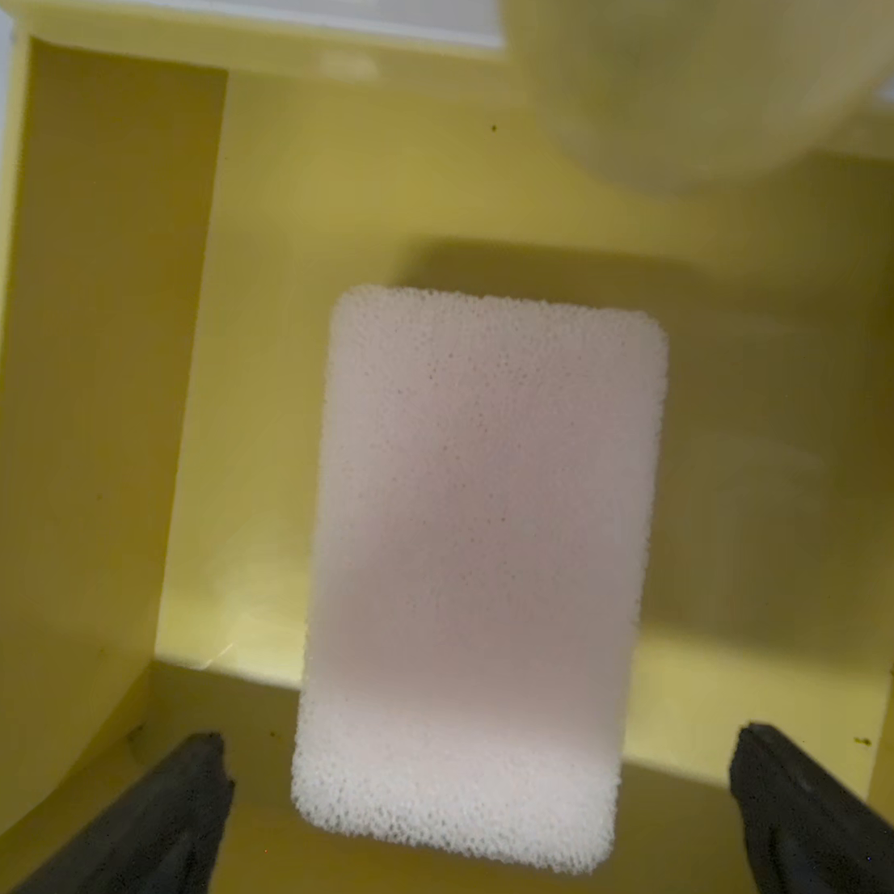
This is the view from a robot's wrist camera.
Question: Does a 200 millimeters opening suffice to grasp the pale pink sponge across its width?
Answer: Yes

Question: How long is the pale pink sponge in actual size? [mm]
Answer: 111

Question: Estimate the distance from the camera to the open yellow drawer. [mm]
Answer: 111

